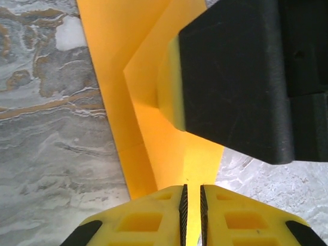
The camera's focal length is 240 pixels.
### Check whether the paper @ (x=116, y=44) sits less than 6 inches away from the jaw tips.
Yes.

